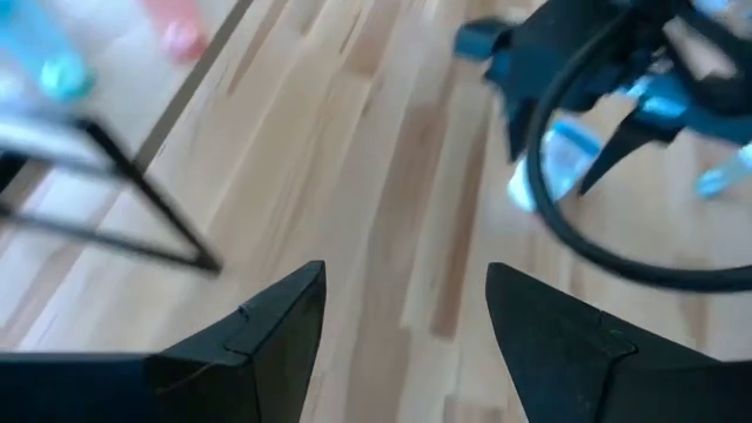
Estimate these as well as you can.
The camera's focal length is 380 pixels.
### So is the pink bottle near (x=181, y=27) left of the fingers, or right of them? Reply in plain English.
Left, no doubt.

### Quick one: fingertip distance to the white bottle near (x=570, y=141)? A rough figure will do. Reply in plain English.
Roughly 24 cm.

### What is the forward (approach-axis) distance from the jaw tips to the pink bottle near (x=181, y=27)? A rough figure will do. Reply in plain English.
Roughly 13 cm.

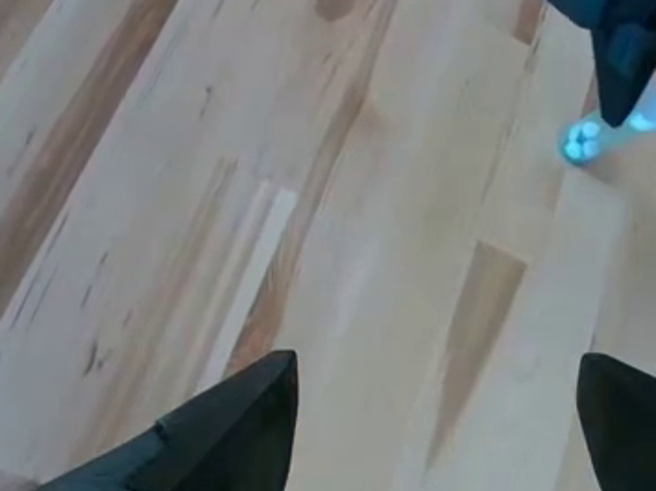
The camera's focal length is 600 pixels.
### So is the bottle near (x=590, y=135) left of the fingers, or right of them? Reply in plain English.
Right, no doubt.

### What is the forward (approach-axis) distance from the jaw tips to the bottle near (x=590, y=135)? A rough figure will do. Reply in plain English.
Roughly 24 cm.

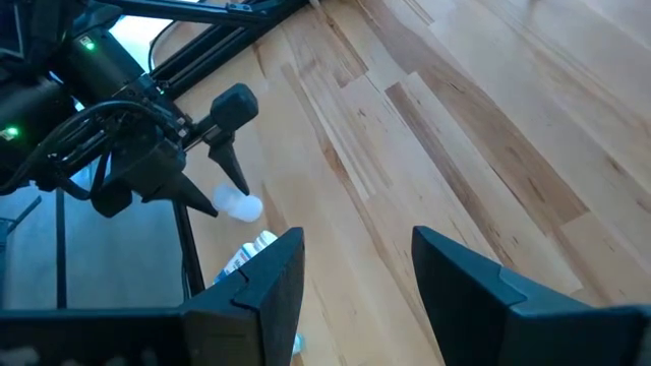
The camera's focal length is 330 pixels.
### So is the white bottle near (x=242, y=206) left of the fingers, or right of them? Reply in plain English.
Left, no doubt.

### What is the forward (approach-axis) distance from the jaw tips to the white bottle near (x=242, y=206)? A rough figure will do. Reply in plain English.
Roughly 25 cm.

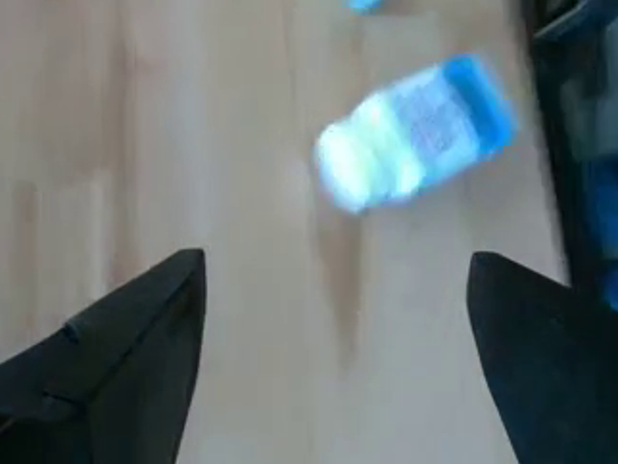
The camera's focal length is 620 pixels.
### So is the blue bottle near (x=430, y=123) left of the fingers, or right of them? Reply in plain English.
Right, no doubt.

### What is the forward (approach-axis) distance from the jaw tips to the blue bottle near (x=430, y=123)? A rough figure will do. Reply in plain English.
Roughly 18 cm.

